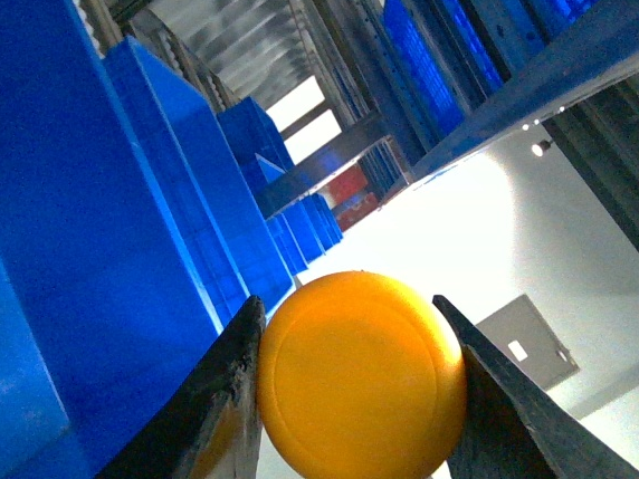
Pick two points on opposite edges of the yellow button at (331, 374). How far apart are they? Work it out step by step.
Physical size ≈ 3.7 cm
Opposite edges: (258, 374), (465, 374)
Size in pixels = 465 - 258 = 207 px
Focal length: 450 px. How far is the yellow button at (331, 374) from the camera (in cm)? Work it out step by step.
Depth = focal length * physical size / size in pixels = 450 * 3.7 / 207 = 8.0 cm
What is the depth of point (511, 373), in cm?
7.5
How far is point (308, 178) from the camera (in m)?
0.970
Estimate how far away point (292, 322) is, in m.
0.081
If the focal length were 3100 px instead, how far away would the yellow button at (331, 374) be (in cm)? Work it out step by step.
Depth = focal length * physical size / size in pixels = 3100 * 3.7 / 207 = 55.4 cm
